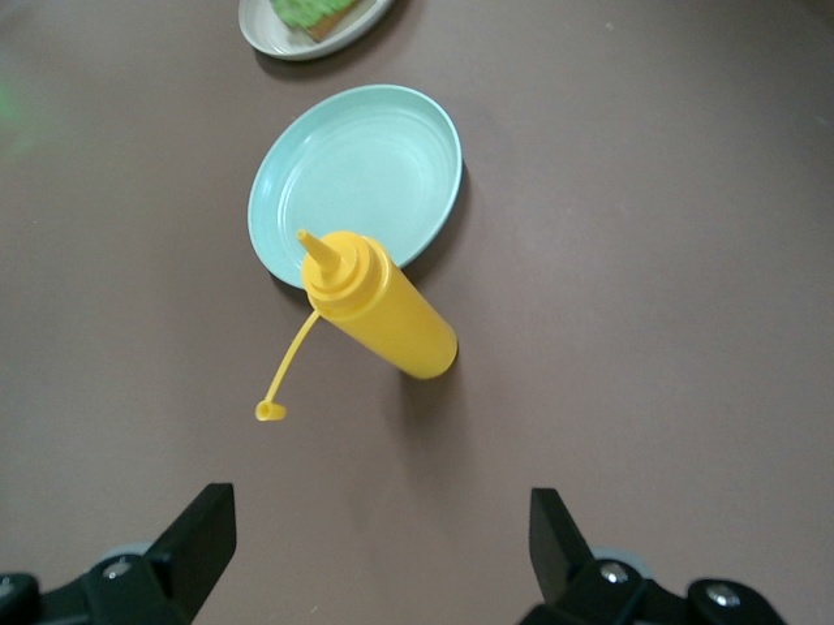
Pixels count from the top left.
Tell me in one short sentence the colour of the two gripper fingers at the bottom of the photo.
The gripper fingers are black.
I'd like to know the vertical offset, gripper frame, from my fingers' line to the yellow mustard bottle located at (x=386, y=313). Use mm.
49 up
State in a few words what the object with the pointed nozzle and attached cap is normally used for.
Dispensing condiments or sauces
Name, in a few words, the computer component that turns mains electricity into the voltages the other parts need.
The power supply unit
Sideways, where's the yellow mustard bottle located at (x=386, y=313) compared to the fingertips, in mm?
6 left
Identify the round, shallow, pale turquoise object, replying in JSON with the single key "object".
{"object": "plate"}
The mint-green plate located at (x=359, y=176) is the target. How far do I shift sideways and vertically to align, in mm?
41 left and 149 up
